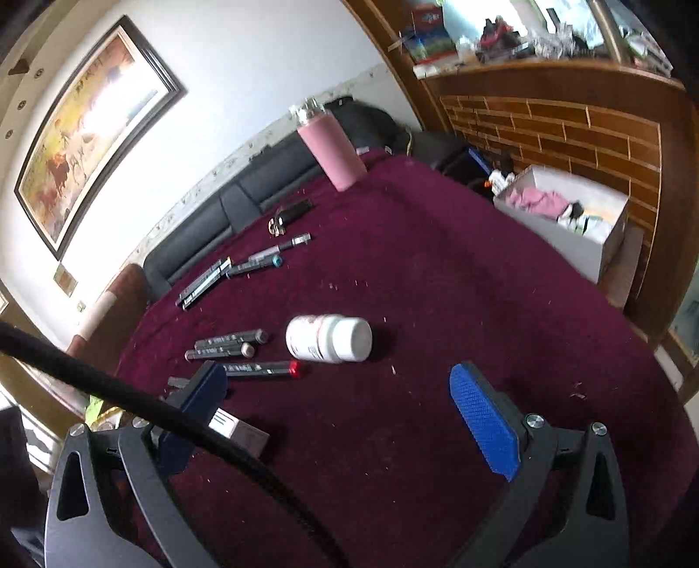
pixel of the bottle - <329, 339>
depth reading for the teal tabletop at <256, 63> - Not in view
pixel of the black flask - Not in frame
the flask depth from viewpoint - 41 cm
